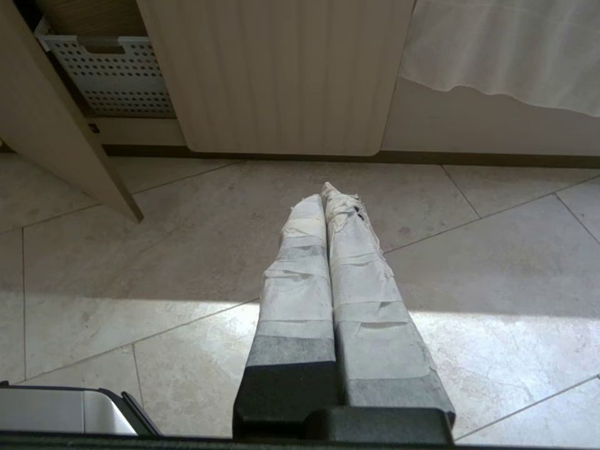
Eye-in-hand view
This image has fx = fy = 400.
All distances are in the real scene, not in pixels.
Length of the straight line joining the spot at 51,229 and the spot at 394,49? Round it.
77 centimeters

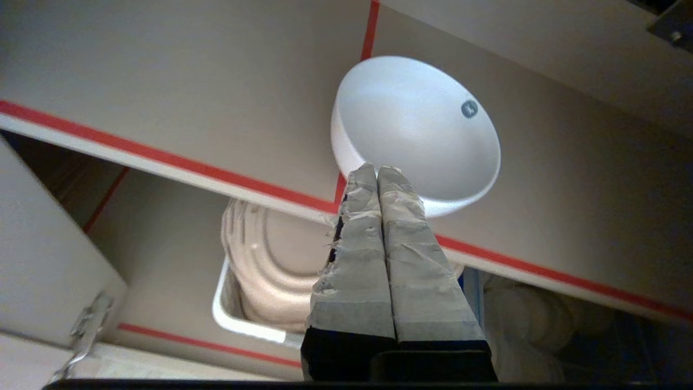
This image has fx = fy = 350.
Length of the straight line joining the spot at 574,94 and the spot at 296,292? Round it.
41 centimeters

